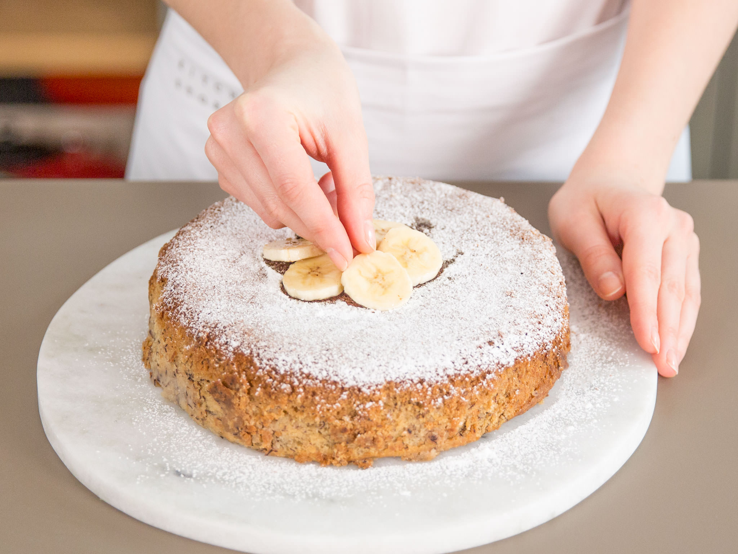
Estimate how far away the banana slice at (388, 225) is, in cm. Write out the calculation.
Edges: (373, 226), (407, 226)
Real size ~ 2.0 cm
Apparent size = 407 - 373 = 34 px
Focal length ~ 1360 px
Depth = focal length * real size / apparent size = 1360 * 2.0 / 34 = 80.0 cm
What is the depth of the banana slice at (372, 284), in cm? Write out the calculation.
Edges: (341, 281), (411, 281)
Real size ~ 3.8 cm
Apparent size = 411 - 341 = 70 px
Depth = focal length * real size / apparent size = 1360 * 3.8 / 70 = 73.8 cm
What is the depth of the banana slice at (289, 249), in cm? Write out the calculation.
Edges: (263, 256), (323, 252)
Real size ~ 3.4 cm
Apparent size = sqrt((323 - 263)**2 + (256 - 252)**2) = 60 px
Depth = focal length * real size / apparent size = 1360 * 3.4 / 60 = 77.1 cm
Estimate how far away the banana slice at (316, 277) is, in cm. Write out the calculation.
Edges: (282, 277), (341, 277)
Real size ~ 3.1 cm
Apparent size = 341 - 282 = 59 px
Depth = focal length * real size / apparent size = 1360 * 3.1 / 59 = 71.5 cm
